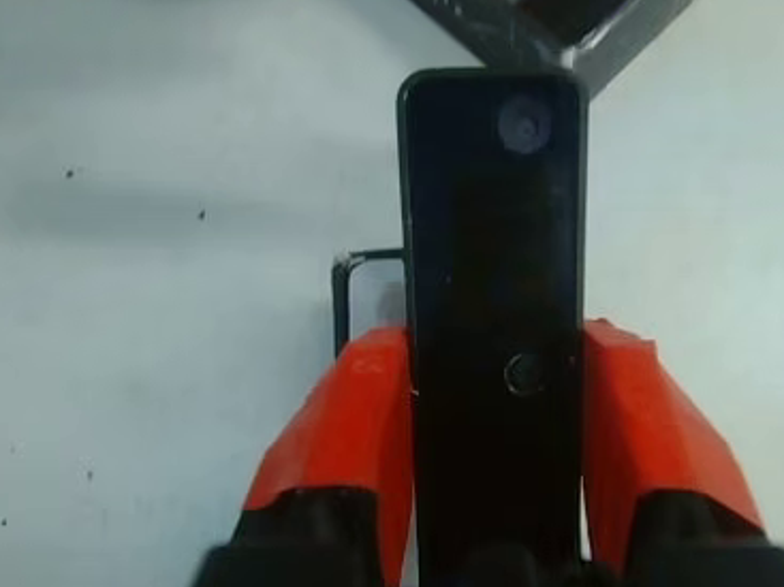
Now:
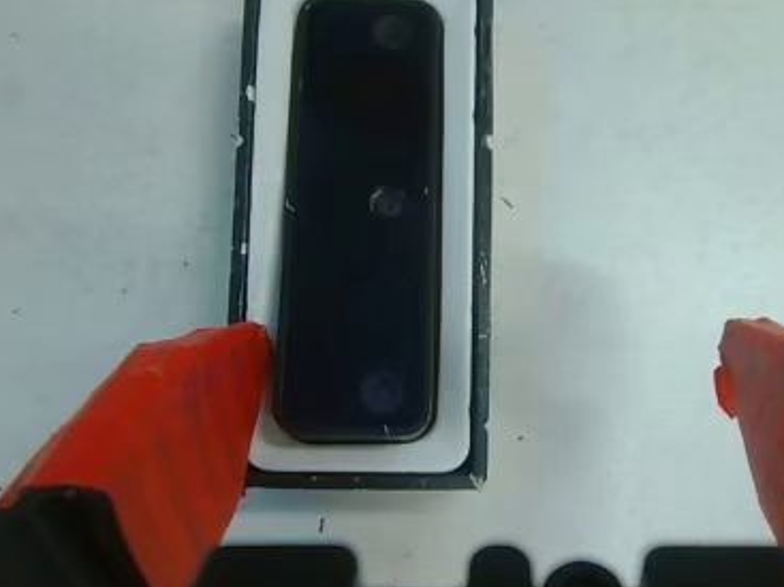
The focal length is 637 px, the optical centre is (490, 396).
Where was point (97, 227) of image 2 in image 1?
[217, 503]
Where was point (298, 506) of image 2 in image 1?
out of view
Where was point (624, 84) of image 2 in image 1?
[686, 294]
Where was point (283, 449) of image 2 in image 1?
out of view
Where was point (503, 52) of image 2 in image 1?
hidden
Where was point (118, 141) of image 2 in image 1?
[229, 422]
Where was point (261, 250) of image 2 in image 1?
hidden
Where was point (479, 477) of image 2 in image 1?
out of view
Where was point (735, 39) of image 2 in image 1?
out of view
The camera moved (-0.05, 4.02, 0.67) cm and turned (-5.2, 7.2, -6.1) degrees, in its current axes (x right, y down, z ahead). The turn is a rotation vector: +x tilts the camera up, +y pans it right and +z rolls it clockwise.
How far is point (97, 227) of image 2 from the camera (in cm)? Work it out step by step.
Match in image 1: (217, 503)
Lens distortion: small
With the camera's turn undone = (217, 503) rotated by (5.2, -7.2, 6.1) degrees = (112, 414)
Parallax in y = 414 - 227 = 187 px
Pixels from centre = 414 - 396 = 18 px
Depth = (focal length · move down - pixels from centre · move ahead) / parallax = (637 · 4.02 - 18 · 0.67) / 187 = (2560.74 - 12.06) / 187 = 2548.68 / 187 = 13.6 cm
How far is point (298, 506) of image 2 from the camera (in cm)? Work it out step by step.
Match in image 1: out of view, so can't triangulate
Depth ≈ 13.7 cm
